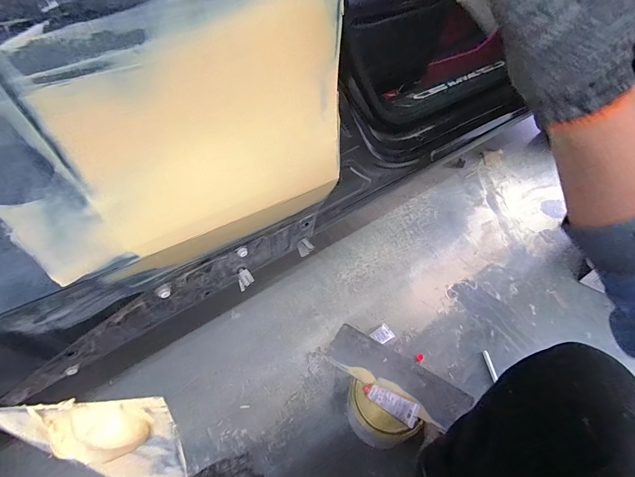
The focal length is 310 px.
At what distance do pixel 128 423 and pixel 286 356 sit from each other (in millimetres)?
728

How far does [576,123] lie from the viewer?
8.16 inches

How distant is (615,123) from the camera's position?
0.202 meters

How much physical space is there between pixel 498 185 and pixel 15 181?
55.38 inches

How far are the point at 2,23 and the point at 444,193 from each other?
1.272m

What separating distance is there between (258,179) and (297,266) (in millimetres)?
633

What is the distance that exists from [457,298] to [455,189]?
50.3 cm

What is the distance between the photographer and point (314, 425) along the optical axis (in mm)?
751

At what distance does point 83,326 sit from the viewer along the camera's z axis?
40.5cm

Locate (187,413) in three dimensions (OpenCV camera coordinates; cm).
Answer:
(-31.6, 42.4, 76.1)

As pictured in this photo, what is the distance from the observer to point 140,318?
48.5 cm

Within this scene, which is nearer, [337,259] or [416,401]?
[416,401]

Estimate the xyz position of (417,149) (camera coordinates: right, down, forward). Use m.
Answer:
(0.244, -0.219, 0.770)

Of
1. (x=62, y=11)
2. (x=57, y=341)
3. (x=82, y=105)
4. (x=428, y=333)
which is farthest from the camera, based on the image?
(x=428, y=333)

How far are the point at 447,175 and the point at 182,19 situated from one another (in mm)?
1253

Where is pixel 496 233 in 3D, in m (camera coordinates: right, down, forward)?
(0.634, -0.017, 1.113)

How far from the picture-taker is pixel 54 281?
0.312 meters

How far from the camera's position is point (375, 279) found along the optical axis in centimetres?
99.7

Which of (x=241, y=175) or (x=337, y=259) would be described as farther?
(x=337, y=259)

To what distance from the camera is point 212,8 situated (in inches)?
9.85

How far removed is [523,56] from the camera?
189 mm

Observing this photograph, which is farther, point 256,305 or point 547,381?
point 256,305

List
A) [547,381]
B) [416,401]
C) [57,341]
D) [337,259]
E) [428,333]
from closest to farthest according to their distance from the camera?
[57,341]
[547,381]
[416,401]
[428,333]
[337,259]
